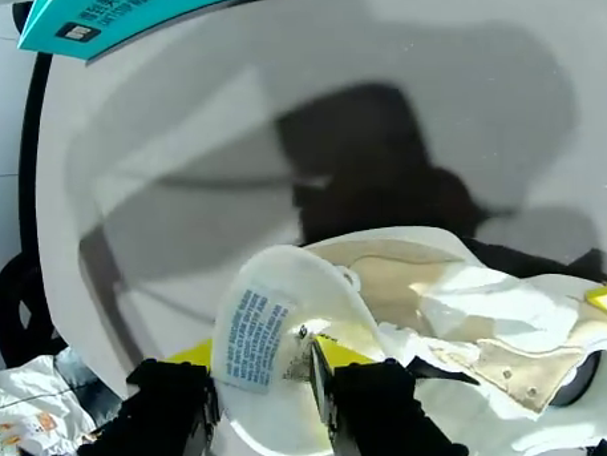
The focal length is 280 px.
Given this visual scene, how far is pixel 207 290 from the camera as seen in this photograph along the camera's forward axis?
0.25m

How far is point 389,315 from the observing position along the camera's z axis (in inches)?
6.32

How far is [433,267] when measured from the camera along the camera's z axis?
151 millimetres

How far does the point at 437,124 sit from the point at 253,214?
15.4cm

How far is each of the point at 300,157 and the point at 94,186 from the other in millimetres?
306

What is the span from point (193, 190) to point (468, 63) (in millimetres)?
249

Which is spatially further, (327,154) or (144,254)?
(144,254)

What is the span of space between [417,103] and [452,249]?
0.320 ft

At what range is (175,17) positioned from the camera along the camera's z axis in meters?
0.23

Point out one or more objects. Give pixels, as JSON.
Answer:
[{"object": "tongue", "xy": [264, 337]}]

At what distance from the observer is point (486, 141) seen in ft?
0.50

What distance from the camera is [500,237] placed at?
0.16 meters

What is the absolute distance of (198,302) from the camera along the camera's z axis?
10.15 inches

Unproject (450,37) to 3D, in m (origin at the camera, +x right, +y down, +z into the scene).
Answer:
(0.108, -0.135, 0.146)

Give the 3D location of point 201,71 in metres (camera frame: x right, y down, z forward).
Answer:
(-0.093, -0.148, 0.221)

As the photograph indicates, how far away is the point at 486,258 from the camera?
0.16m

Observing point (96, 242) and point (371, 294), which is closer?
point (371, 294)

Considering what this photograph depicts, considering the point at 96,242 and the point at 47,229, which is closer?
the point at 96,242
